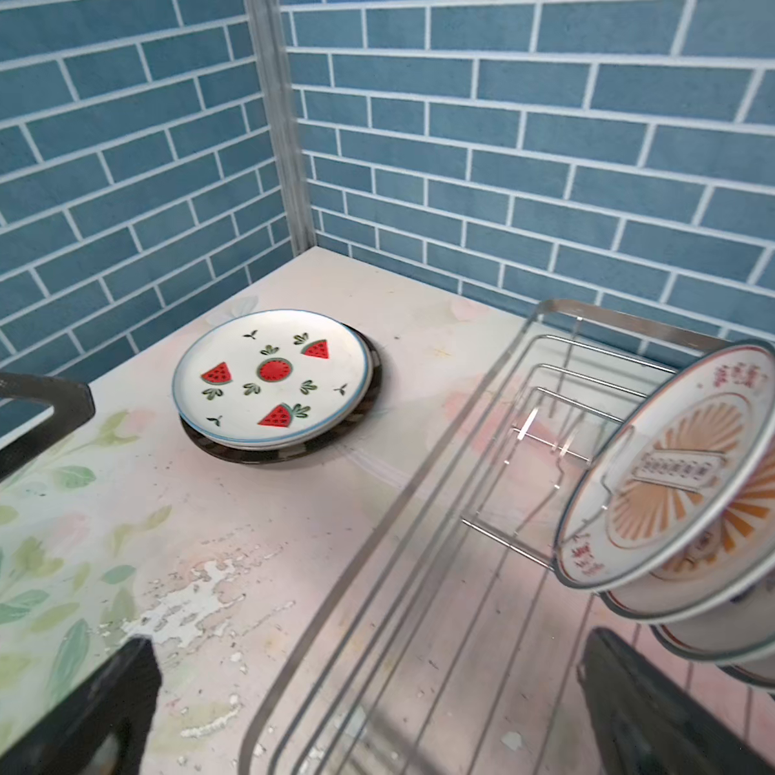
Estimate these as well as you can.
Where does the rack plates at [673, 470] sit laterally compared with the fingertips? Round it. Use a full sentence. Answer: To be in line with the rack plates at [673, 470], the fingertips should slide 19 cm to the right.
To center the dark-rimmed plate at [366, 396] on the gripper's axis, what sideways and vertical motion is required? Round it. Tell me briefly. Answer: You'd move 1 cm to the right and 11 cm down.
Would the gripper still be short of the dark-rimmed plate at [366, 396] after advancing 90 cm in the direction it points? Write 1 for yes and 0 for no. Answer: 0
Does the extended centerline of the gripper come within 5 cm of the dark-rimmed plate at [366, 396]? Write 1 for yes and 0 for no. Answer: 0
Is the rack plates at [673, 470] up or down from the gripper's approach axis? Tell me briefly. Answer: The gripper should go down.
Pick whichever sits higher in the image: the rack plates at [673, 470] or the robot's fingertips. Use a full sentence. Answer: In the image, the rack plates at [673, 470] appears higher than the robot's fingertips.
